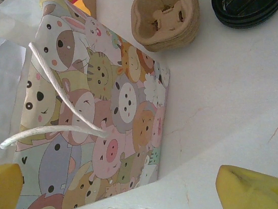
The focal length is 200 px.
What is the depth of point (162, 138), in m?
0.357
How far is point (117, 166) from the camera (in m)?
0.231
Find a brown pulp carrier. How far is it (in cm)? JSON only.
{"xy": [165, 12], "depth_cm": 34.9}
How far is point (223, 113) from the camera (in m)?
0.306
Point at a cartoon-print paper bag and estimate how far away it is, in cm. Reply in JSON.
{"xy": [107, 128], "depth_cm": 20.0}
